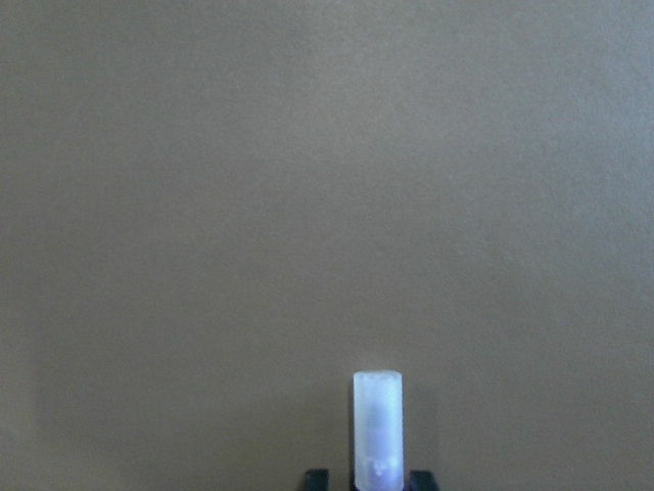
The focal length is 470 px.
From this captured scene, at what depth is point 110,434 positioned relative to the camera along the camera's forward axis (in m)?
0.15

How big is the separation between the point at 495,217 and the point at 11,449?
0.18 m

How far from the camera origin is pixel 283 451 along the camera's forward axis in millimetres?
156

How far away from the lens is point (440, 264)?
0.16m

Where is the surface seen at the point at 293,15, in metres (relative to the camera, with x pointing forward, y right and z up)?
(0.161, -0.012, 0.078)

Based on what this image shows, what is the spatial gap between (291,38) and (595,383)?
0.16 m

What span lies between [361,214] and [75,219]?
95 mm

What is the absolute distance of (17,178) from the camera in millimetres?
155

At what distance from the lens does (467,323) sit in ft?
0.53

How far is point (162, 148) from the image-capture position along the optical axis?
0.517ft

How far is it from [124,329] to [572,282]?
152 mm

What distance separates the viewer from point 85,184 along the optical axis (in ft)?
0.51

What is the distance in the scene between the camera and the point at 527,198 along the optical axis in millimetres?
163

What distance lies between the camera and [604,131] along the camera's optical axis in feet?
0.54

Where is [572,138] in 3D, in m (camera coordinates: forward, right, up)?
(0.165, 0.085, 0.037)

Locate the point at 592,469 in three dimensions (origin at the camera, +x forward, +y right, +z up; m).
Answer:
(0.161, 0.091, -0.077)

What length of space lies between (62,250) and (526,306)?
0.513 ft

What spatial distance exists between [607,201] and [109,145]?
6.73 inches
